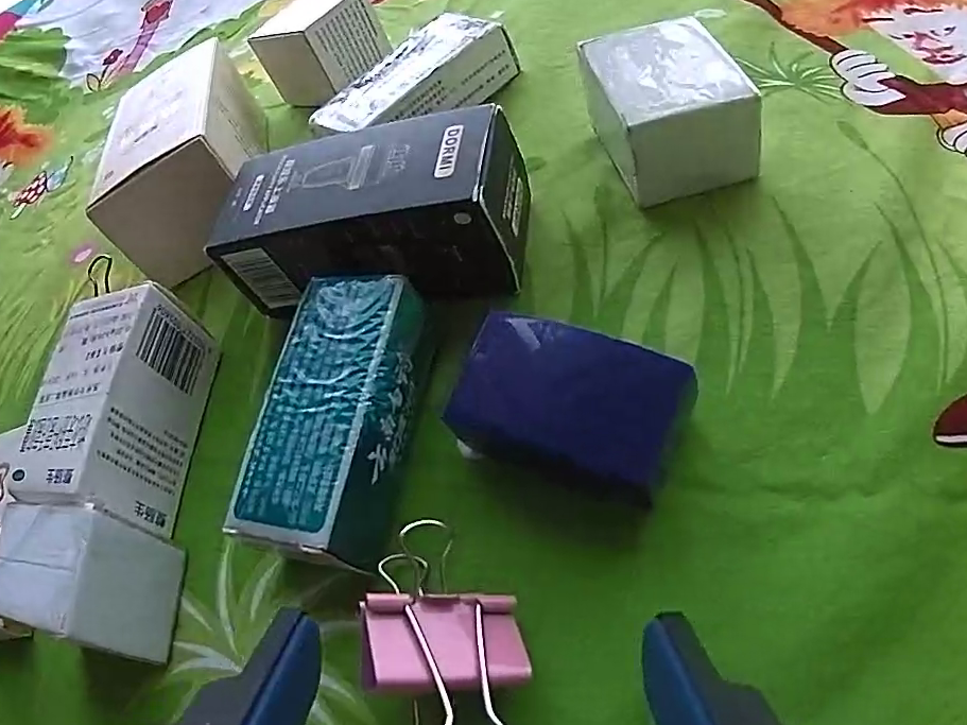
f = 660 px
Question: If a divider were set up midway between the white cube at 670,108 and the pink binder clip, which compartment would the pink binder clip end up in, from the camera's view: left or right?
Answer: left

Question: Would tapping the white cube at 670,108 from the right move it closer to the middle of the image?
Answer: yes

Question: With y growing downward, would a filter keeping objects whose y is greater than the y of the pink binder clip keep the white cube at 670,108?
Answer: no

